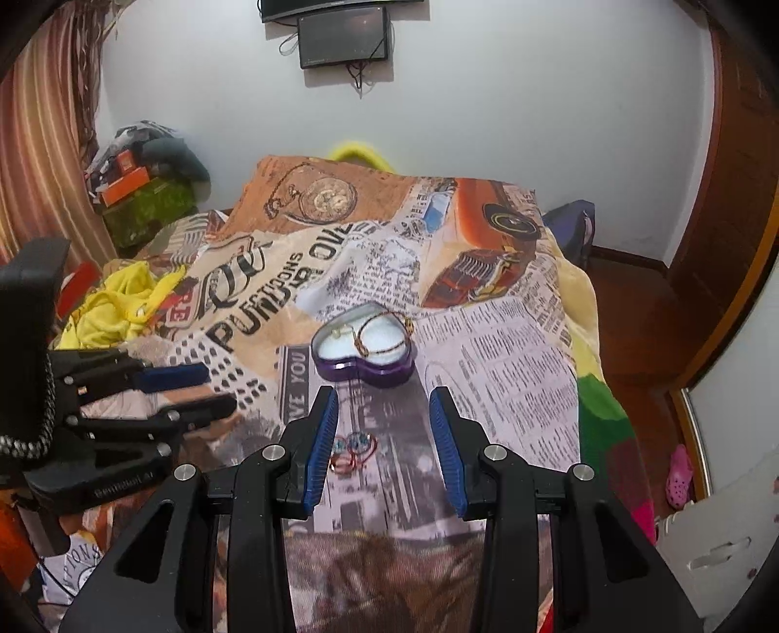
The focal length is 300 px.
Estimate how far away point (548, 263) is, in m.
0.462
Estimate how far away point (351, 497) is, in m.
0.200
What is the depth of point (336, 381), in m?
0.300
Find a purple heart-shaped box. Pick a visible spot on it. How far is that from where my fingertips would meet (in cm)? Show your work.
Where the fingertips would meet: pixel (382, 405), depth ~ 12.9 cm
Purple heart-shaped box: pixel (384, 372), depth ~ 27.7 cm
Ahead = object depth - fingertip depth = 27.7 - 12.9 = 14.8 cm
Right of the fingertips ~ 0.3 cm
Down from the fingertips ~ 1.0 cm
Total distance = sqrt(ahead**2 + right**2 + down**2) = sqrt(14.8**2 + 0.3**2 + 1.0**2) = 14.8 cm
